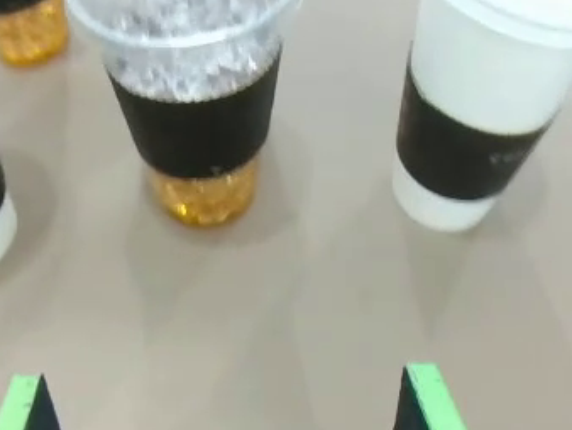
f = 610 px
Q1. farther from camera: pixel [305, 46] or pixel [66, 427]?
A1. Pixel [305, 46]

